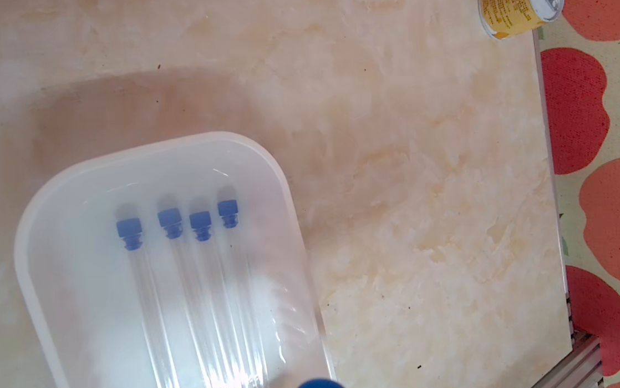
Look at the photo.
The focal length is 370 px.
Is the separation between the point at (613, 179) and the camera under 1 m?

yes

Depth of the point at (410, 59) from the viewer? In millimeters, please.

~416 mm

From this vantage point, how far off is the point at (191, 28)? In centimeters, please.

~30 cm

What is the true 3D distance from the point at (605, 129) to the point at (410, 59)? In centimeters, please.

~36 cm

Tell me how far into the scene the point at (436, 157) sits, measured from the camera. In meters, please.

~0.43 m

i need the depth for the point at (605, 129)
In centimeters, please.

~55 cm

